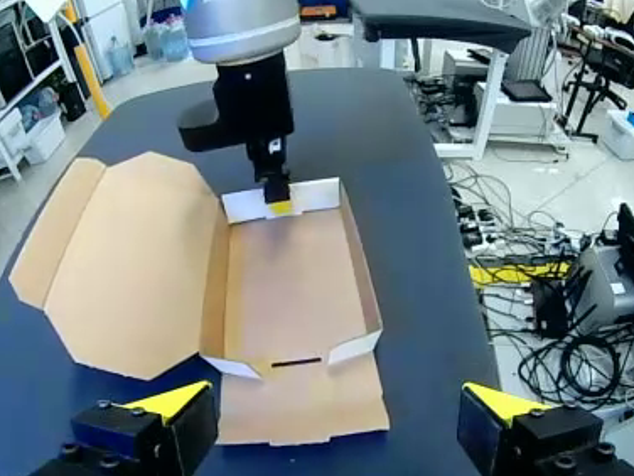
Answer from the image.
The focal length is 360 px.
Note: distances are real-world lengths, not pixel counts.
The direct distance between pixel <498, 46> and pixel <408, 76> works out to 1.01 m.
Seen from the camera, pixel <71, 200> lies at a depth of 0.29 m.
From where the picture was taken, pixel <152, 316> is about 0.27 m away.
Of pixel <498, 46> and pixel <182, 127>, the one in front from the camera's view is pixel <182, 127>.
Pixel <408, 76> has a depth from the camera of 2.12 m.
